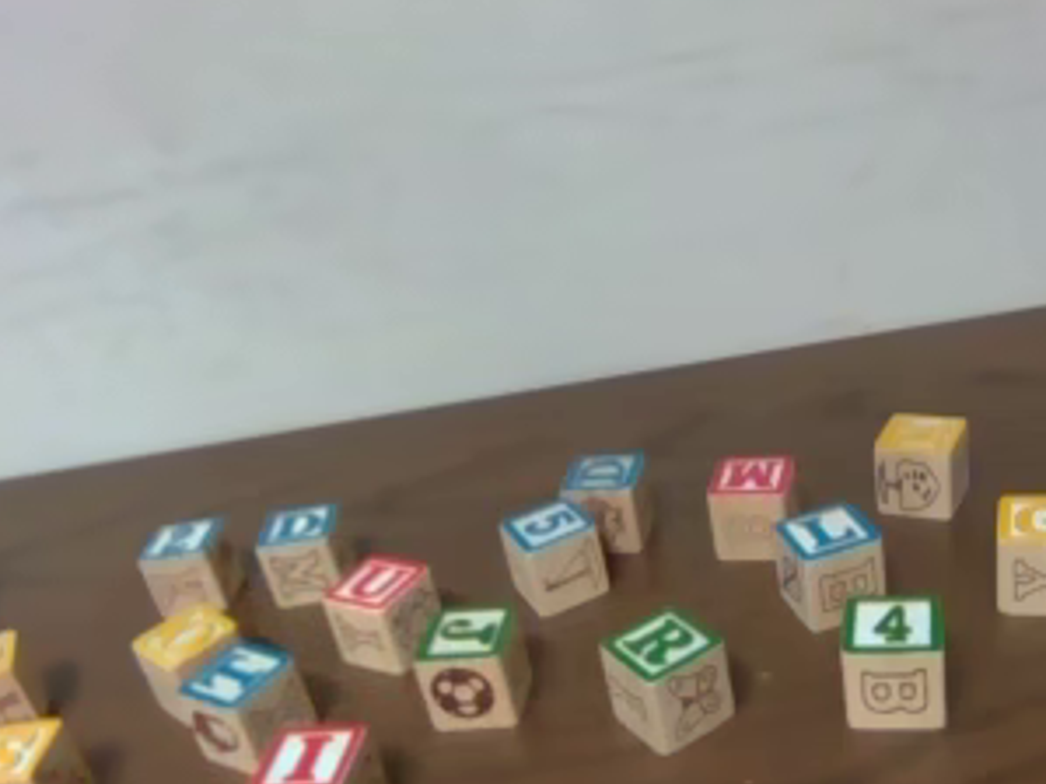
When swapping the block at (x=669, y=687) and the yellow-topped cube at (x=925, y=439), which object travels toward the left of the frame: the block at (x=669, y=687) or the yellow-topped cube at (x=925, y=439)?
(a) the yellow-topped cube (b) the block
a
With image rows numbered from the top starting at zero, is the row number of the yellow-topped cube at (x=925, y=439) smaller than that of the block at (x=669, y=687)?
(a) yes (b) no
a
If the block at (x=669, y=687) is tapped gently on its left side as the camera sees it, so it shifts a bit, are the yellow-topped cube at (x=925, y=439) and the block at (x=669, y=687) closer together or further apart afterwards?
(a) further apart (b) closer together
b
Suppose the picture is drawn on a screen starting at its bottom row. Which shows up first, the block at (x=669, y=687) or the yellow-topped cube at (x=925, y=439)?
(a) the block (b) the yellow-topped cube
a
